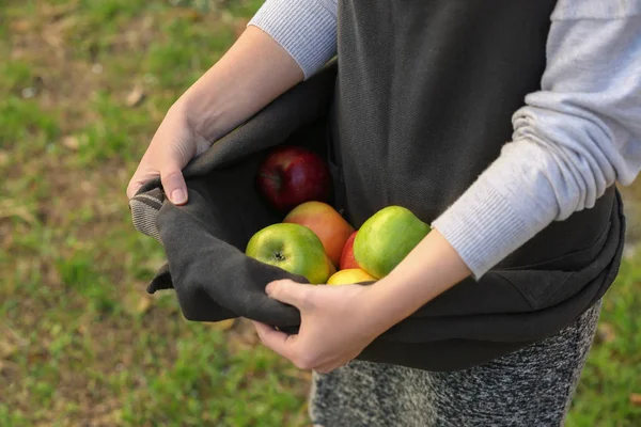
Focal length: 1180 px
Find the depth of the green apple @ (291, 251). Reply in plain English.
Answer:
I'd say 108.0 cm.
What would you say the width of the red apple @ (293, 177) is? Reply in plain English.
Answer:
Roughly 7.4 cm.
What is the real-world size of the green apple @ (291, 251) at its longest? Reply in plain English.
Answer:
Probably 7.8 cm.
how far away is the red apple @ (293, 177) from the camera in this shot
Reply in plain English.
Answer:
The depth is 116.7 cm.
